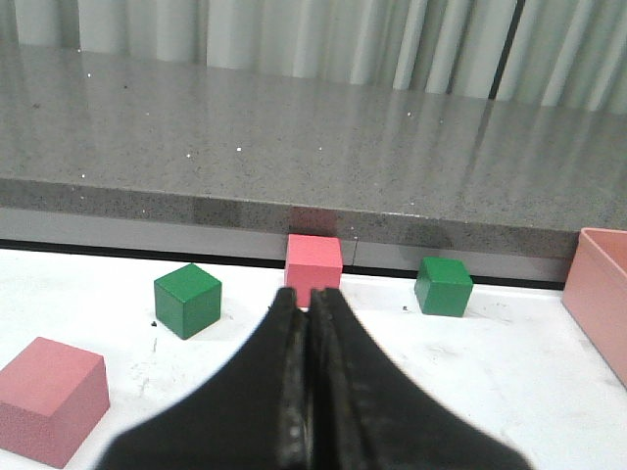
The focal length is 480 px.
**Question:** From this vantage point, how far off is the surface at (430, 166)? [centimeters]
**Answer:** It's 71.6 centimeters away.

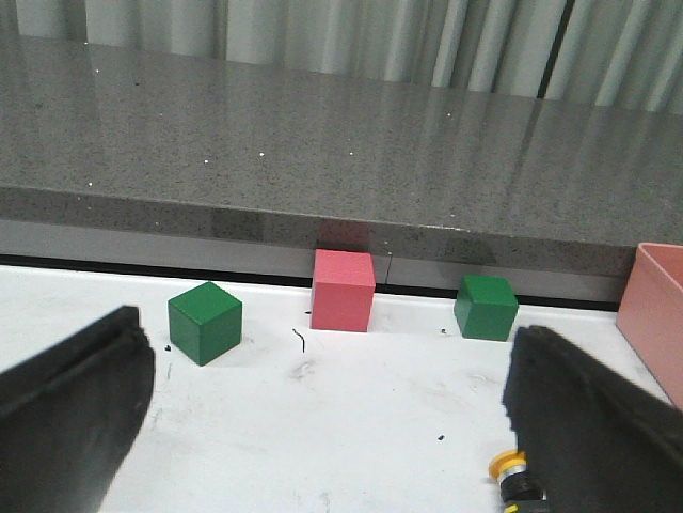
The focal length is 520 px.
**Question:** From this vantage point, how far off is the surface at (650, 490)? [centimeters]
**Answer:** It's 7.0 centimeters away.

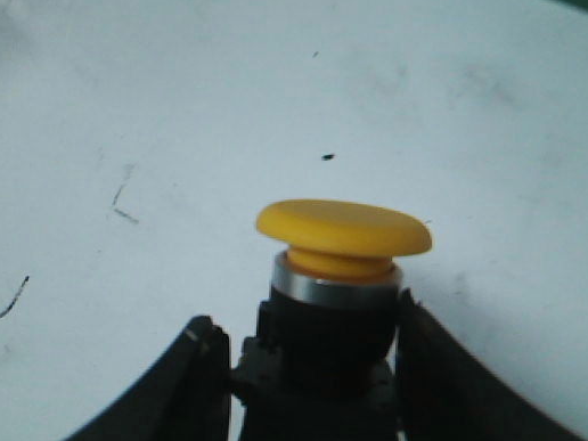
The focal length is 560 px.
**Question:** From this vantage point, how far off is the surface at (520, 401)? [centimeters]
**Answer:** It's 8.0 centimeters away.

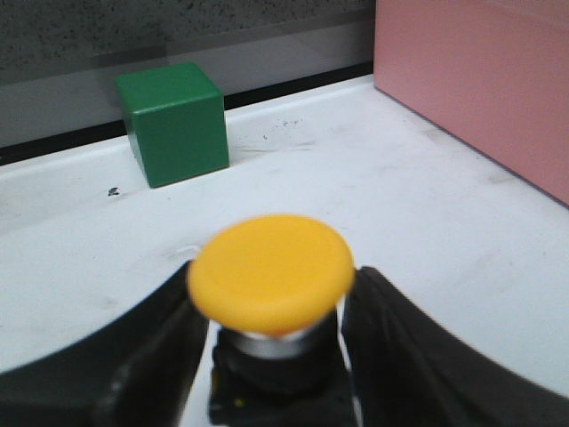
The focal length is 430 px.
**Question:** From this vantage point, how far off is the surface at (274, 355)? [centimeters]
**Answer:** It's 9.5 centimeters away.

